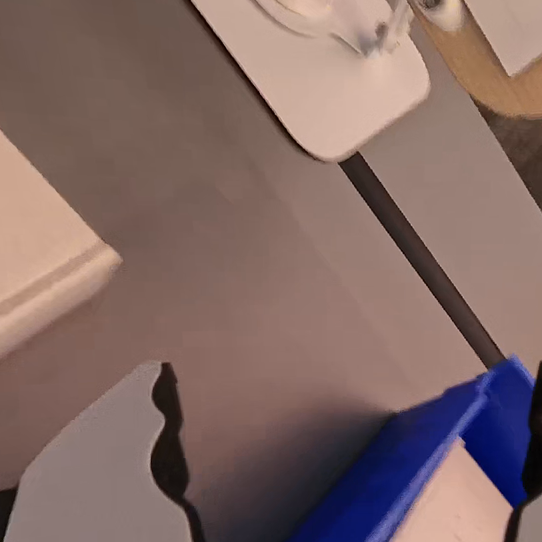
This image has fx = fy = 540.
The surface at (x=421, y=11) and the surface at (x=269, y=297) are 164 mm apart.
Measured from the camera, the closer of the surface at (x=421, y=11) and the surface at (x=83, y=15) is the surface at (x=421, y=11).
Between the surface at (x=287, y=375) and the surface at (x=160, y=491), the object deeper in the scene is the surface at (x=287, y=375).
